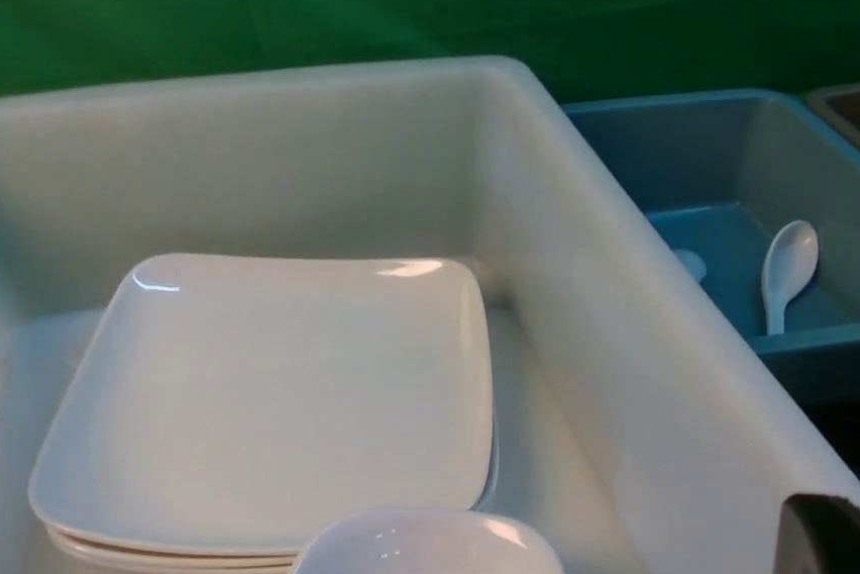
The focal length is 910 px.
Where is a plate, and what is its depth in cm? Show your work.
Position in the image: (276, 398)
Endpoints: (57, 412), (493, 420)
Size in the image = √((493 - 57)² + (420 - 412)²) = 436 px
True size ≈ 24.4 cm
Depth = focal length · true size / size in the image = 910 · 24.4 / 436 = 50.9 cm
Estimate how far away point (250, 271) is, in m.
0.627
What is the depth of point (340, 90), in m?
0.601
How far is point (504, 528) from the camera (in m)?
0.420
